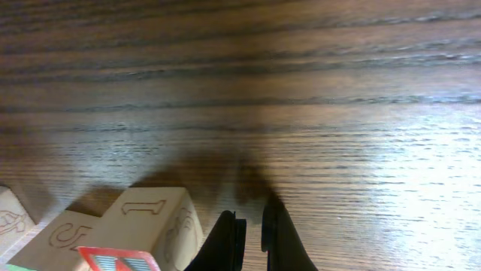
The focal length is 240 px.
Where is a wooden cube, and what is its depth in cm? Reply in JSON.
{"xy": [17, 223], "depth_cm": 13.0}
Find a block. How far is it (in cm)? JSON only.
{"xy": [146, 236], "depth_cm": 8.2}
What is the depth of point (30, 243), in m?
0.109
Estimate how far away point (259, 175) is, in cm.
9.0
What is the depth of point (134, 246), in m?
0.079
